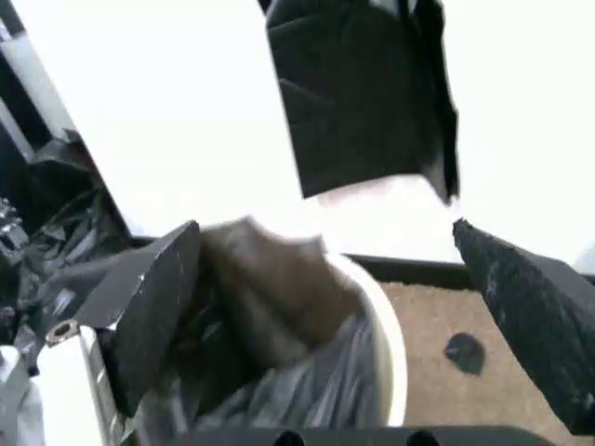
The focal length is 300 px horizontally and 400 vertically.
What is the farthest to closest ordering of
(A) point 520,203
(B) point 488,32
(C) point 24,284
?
(C) point 24,284 → (A) point 520,203 → (B) point 488,32

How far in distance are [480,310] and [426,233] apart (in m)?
0.158

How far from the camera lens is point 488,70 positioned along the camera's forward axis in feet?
1.429

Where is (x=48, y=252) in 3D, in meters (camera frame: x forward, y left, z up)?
(0.870, 0.711, -0.056)

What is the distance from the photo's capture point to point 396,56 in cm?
43.4

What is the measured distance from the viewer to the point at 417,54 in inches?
14.83

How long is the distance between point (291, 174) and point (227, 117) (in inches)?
6.20

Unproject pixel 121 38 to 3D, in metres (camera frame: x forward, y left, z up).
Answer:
(0.613, 0.353, 0.288)

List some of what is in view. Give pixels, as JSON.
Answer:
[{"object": "bag", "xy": [279, 373]}]

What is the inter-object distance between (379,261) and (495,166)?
26.3cm

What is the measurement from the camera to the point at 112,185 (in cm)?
85.7

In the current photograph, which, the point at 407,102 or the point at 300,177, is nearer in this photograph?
the point at 407,102

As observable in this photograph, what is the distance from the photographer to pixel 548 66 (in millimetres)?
410

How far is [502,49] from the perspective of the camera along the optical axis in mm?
418

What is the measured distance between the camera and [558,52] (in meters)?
0.400

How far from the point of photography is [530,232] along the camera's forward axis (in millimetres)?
529

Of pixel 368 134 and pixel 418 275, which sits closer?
pixel 368 134

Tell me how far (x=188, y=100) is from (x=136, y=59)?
0.124 meters
